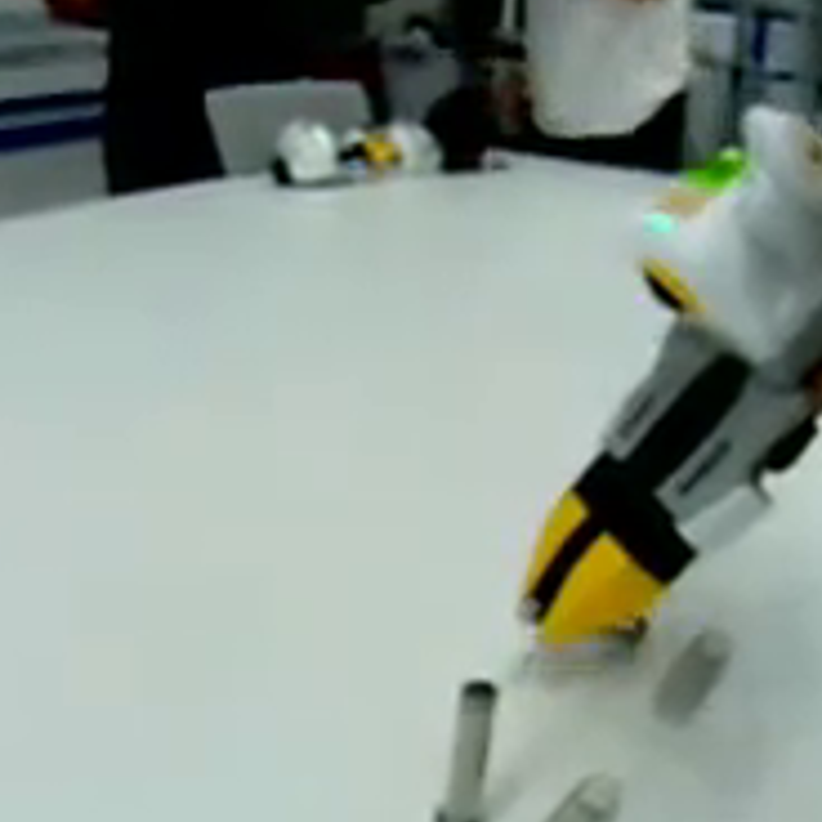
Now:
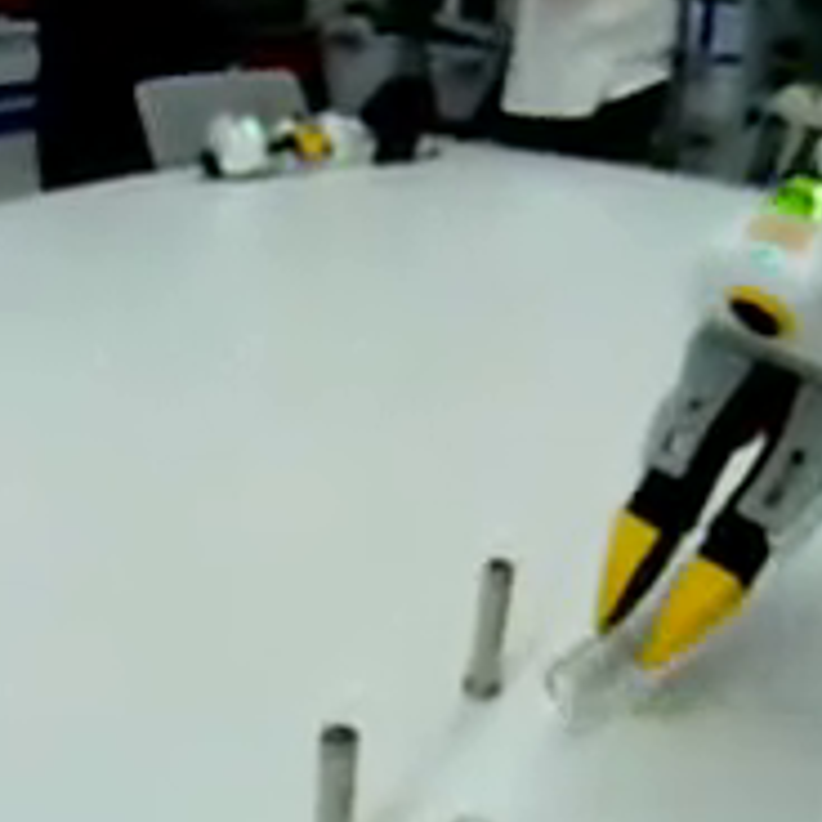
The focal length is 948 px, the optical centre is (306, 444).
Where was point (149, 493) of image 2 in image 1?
[251, 477]
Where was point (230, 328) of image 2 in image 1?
[316, 325]
